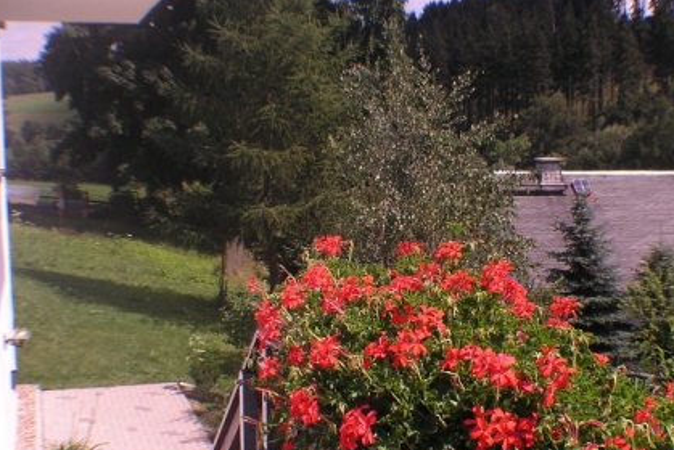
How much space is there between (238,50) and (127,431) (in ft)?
27.5

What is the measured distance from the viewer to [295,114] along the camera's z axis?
55.3 feet

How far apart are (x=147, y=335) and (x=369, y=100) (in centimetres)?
758

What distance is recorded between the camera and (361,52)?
2018 centimetres

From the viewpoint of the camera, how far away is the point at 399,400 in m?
1.73

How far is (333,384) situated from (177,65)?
2110 centimetres

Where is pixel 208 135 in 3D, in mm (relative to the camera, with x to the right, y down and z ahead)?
(-2583, -1790, 17645)

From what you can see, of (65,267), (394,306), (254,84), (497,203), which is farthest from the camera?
(65,267)

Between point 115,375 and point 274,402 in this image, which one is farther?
point 115,375

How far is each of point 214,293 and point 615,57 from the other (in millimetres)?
23114

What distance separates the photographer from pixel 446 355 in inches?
68.6

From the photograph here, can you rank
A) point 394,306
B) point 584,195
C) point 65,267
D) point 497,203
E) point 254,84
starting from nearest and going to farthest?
point 394,306
point 497,203
point 584,195
point 254,84
point 65,267

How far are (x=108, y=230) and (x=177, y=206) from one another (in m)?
6.69

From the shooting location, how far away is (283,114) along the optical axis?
16.8 meters

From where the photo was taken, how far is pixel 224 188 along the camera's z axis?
693 inches

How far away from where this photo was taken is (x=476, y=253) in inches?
343

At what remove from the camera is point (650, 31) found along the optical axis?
34800 millimetres

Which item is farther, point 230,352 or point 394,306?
point 230,352

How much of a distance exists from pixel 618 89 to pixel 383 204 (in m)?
30.2

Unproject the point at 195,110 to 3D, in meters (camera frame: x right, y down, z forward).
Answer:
(-2.80, -2.28, 17.45)

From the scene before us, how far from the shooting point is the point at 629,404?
153 cm

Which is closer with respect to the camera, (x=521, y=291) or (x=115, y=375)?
(x=521, y=291)

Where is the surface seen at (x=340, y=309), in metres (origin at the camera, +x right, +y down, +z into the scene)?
(0.01, 0.22, 2.21)
